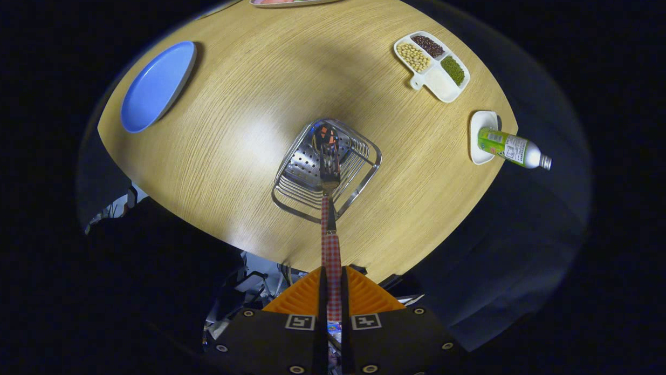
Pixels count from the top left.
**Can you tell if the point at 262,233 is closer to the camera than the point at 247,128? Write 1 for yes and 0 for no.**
0

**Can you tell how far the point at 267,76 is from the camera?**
18.4 cm

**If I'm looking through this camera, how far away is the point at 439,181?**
30.7 cm

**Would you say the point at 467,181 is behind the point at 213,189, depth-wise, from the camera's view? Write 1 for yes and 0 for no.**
1

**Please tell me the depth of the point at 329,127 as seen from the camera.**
22.4 cm

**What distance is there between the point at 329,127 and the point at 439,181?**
24.4 cm

